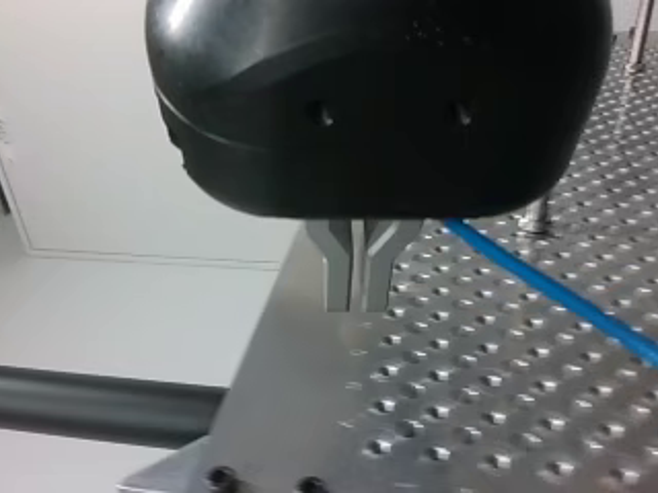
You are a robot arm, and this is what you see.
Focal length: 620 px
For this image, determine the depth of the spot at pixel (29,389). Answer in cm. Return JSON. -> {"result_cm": 29.2}
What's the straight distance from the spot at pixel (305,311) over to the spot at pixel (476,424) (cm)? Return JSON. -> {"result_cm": 9.8}
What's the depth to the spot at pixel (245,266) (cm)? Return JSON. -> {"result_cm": 157.2}
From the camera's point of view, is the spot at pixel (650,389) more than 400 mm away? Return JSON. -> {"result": false}
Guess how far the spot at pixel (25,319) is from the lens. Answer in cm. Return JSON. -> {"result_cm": 142.9}
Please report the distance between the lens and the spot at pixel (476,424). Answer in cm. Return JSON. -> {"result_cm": 22.8}
